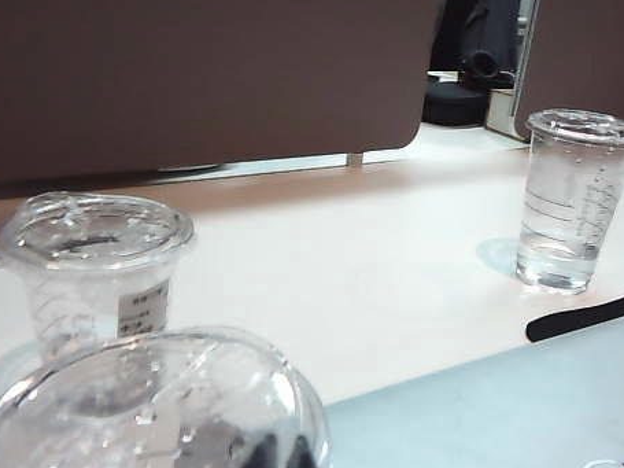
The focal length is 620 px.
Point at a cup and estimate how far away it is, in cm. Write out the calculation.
Pixel: (584, 151)
Opposite edges: (547, 287), (591, 113)
Size in pixels = sqrt((591 - 547)**2 + (287 - 113)**2) = 179 px
Physical size ~ 15.8 cm
Distance = focal length * physical size / size in pixels = 620 * 15.8 / 179 = 54.7 cm
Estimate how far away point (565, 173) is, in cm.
51.4
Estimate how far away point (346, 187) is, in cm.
78.5
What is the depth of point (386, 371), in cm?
42.5
